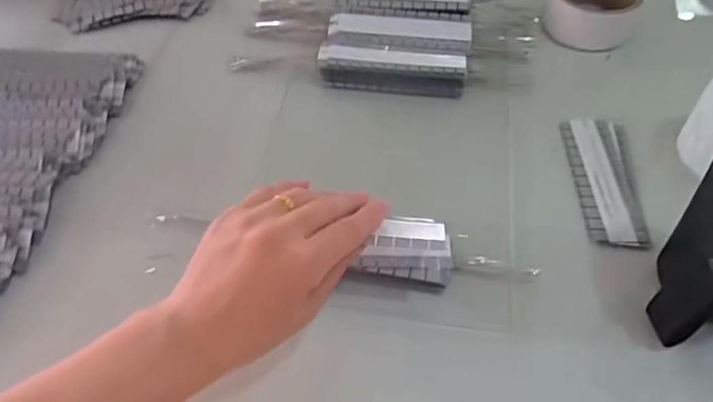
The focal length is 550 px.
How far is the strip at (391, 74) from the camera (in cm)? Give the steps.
Edge pixels: (317, 63), (466, 76)
Actual size ≈ 13.8 cm
Size in pixels = √((466 - 317)² + (76 - 63)²) = 150 px
Depth = focal length · actual size / size in pixels = 550 · 13.8 / 150 = 50.6 cm
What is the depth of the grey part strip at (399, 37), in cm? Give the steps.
Edge pixels: (328, 27), (472, 39)
Actual size ≈ 13.8 cm
Size in pixels = √((472 - 328)² + (39 - 27)²) = 144 px
Depth = focal length · actual size / size in pixels = 550 · 13.8 / 144 = 52.7 cm
